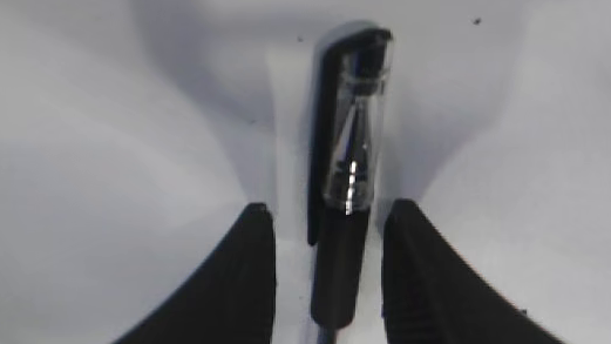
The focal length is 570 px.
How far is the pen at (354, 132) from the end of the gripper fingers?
0.9 in

